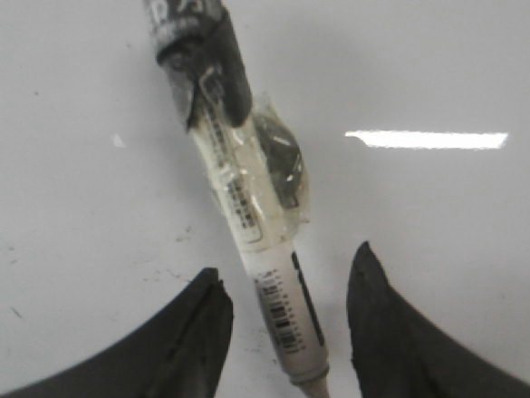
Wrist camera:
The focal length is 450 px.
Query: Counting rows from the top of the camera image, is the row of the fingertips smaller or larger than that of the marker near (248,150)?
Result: larger
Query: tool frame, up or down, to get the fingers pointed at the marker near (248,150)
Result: up
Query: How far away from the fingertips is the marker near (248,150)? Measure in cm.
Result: 4.7
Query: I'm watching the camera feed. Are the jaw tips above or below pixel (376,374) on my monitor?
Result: above
